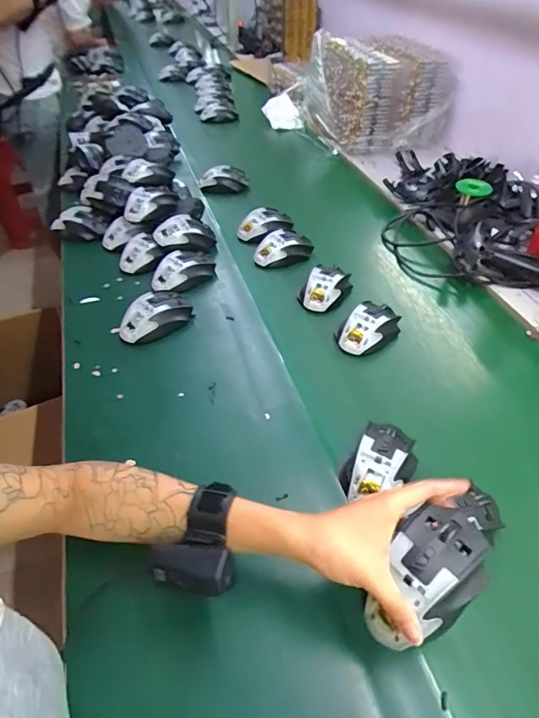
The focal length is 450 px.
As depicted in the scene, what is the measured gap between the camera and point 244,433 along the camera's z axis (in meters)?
0.568

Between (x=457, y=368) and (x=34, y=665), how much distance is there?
598 mm

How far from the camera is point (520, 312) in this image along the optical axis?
0.742 m

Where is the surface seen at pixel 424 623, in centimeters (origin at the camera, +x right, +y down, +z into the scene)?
(11.8, 20.2, 34.1)

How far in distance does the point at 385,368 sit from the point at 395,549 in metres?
0.345

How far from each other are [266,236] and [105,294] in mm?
311

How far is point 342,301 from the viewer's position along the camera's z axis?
2.412 feet

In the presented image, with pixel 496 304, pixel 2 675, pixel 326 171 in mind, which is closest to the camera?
pixel 2 675

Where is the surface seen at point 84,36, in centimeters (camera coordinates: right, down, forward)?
(-92.3, -161.4, 223.5)

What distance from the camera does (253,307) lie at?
2.379ft

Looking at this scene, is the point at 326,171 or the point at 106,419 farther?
the point at 326,171

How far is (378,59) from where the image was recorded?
3.359 ft

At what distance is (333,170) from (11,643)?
1335mm

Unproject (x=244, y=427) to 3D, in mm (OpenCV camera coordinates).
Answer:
(-32, 88, 573)

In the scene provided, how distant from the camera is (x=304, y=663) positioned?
15.63 inches

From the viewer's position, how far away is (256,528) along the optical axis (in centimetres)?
37.2

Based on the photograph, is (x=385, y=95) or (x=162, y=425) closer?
(x=162, y=425)

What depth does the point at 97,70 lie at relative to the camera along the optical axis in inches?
66.01

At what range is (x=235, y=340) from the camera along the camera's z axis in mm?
671

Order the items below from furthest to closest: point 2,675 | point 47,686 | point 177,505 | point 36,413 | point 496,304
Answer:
1. point 36,413
2. point 496,304
3. point 177,505
4. point 47,686
5. point 2,675

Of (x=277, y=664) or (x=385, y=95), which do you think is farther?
(x=385, y=95)

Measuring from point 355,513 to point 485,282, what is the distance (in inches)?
22.83

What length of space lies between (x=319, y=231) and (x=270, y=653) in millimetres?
1375
